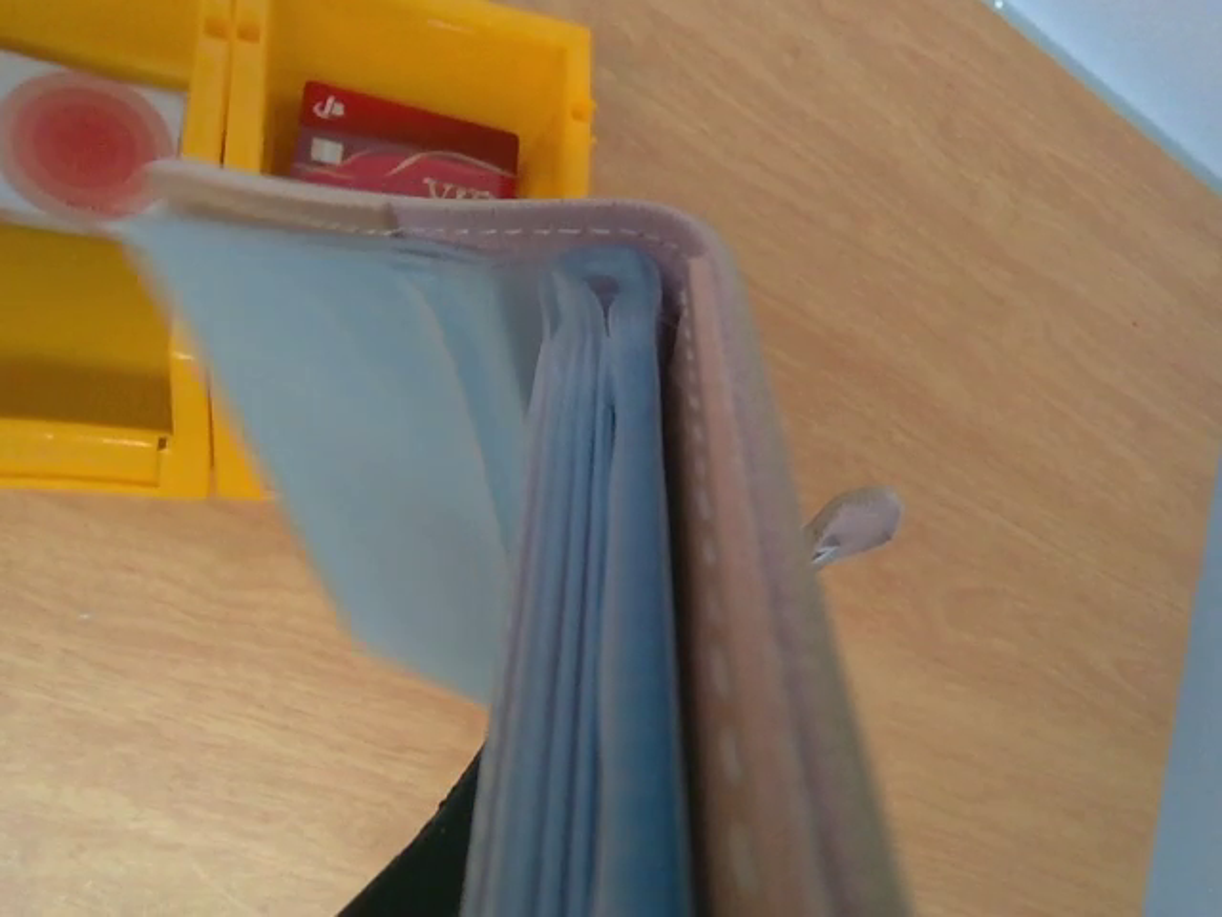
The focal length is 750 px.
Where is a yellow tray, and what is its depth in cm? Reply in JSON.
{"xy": [107, 409], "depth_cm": 27.3}
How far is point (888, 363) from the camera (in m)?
0.418
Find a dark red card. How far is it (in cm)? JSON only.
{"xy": [340, 109], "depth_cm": 28.6}
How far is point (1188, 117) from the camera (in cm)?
54.1
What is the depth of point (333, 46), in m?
0.267
